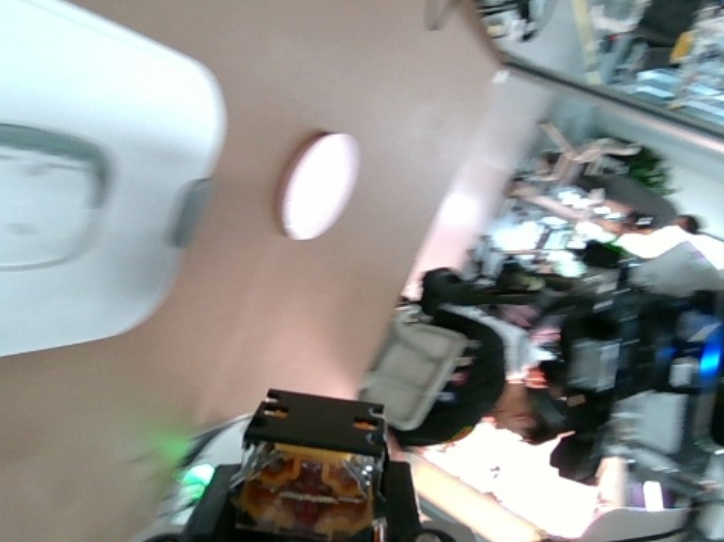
1. Tell me the distance from the camera to point (x=124, y=132). (Unit: millimeters)
Roughly 438 millimeters
2. Which one is closer to the lens, the orange switch @ (x=309, y=487) or point (x=252, y=51), in this image?
The orange switch @ (x=309, y=487)
3. what is distance of point (x=413, y=156) to the camera
(Unit: millimeters)
Roughly 1244 millimeters
